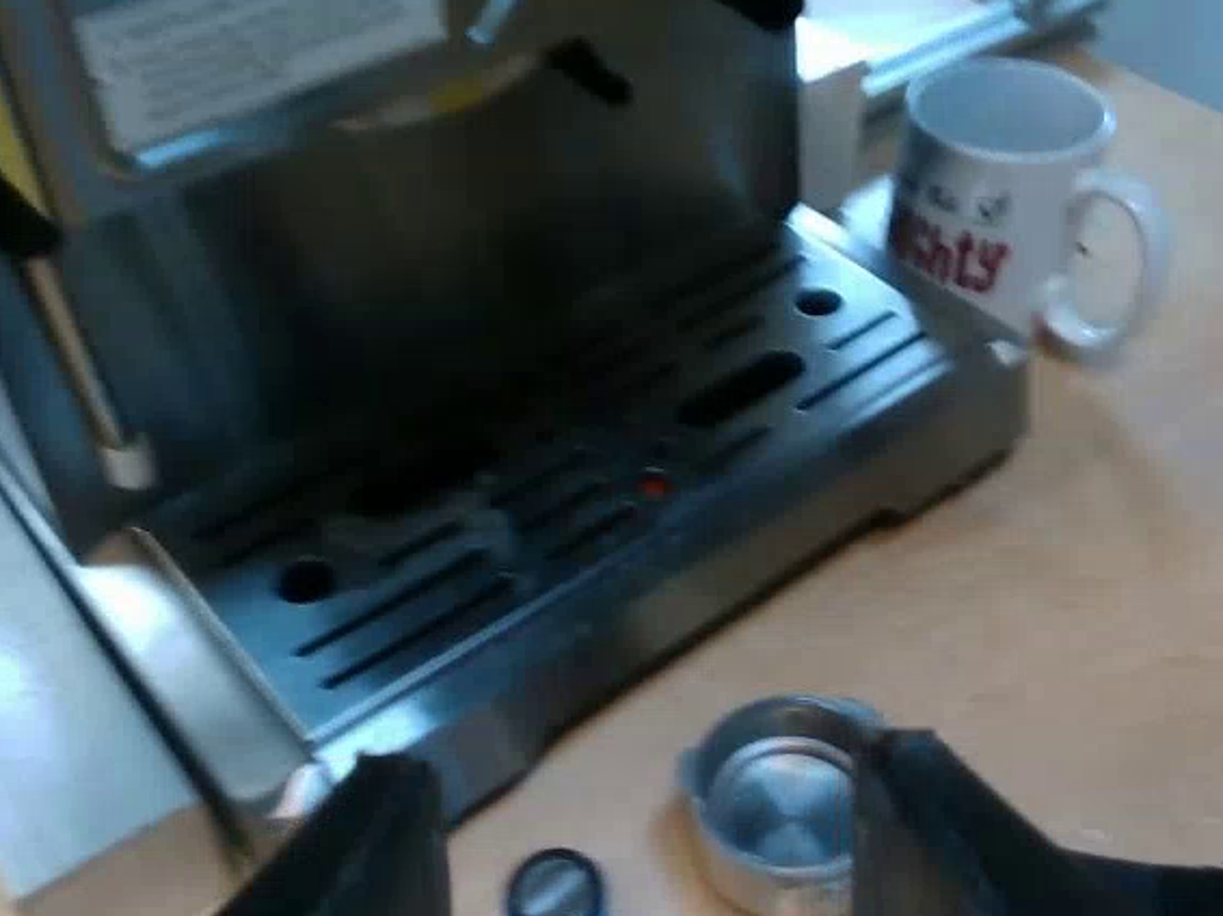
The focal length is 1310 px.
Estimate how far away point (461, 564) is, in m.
0.409
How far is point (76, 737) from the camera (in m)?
0.371
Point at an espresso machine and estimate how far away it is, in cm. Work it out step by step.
Location: (433, 357)
Endpoints: (21, 523), (795, 45)
Apparent size = √((795 − 21)² + (523 − 45)²) = 910 px
Real size ≈ 32.6 cm
Depth = focal length × real size ÷ apparent size = 1310 × 32.6 ÷ 910 = 46.9 cm
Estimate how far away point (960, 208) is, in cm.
51.8
